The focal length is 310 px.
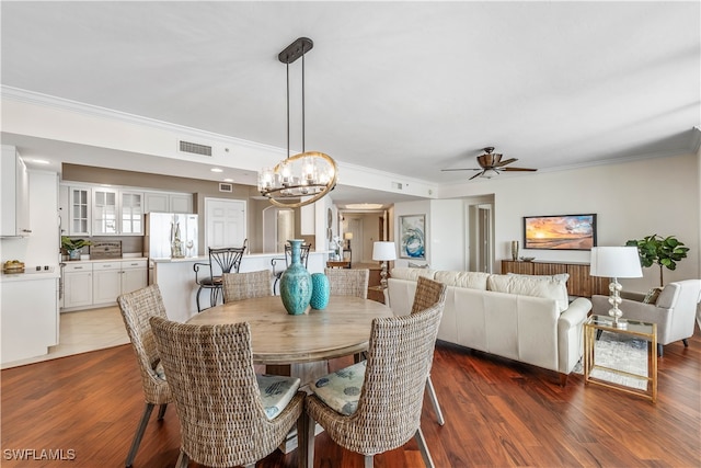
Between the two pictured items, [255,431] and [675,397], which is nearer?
[255,431]

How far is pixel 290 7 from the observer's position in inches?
65.5

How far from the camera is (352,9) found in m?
1.67

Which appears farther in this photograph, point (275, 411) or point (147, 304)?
point (147, 304)

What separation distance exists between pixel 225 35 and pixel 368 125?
1.90 m

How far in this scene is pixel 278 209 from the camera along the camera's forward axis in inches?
319

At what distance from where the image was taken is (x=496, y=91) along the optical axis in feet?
8.84

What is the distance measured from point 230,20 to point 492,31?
1565 millimetres

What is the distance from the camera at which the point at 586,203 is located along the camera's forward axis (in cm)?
559

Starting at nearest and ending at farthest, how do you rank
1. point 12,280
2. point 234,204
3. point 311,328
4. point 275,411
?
point 275,411, point 311,328, point 12,280, point 234,204

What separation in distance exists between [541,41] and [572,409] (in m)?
2.56

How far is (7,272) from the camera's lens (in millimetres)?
3344

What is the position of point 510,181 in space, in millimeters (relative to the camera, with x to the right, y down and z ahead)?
(3416, -1119, 6543)

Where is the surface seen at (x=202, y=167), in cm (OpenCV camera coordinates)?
(-186, -84, 385)

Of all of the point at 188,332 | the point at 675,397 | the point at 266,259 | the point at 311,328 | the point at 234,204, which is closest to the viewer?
the point at 188,332

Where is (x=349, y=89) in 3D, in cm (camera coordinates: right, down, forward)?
(0, -123, 262)

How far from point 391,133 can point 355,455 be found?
3272 mm

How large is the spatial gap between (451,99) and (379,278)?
20.9 ft

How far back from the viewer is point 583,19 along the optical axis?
1.79 m

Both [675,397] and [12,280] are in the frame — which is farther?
[12,280]

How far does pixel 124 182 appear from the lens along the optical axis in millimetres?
5758

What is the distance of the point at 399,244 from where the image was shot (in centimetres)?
845

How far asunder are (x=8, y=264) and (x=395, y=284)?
4322 mm
